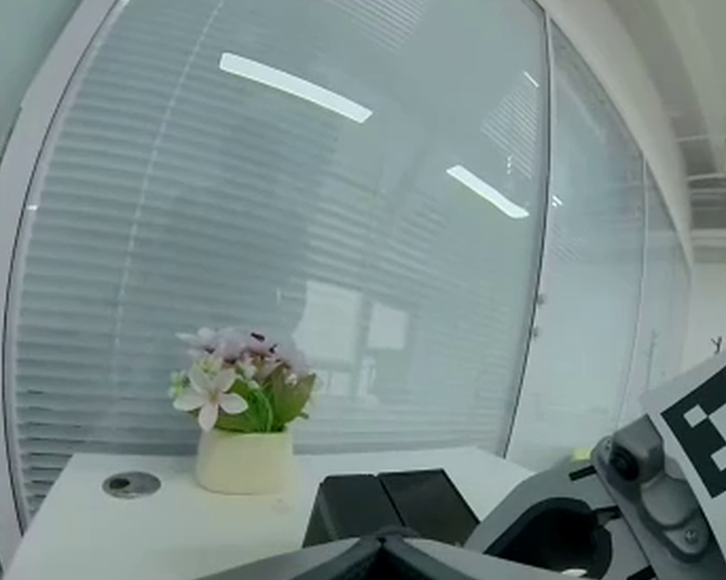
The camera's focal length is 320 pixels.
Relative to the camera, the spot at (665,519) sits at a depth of 3.2 inches.
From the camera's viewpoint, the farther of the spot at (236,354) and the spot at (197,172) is the spot at (197,172).
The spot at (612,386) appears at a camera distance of 46.4 inches.
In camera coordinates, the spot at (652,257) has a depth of 60.3 inches.
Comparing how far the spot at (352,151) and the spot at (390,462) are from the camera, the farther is the spot at (352,151).
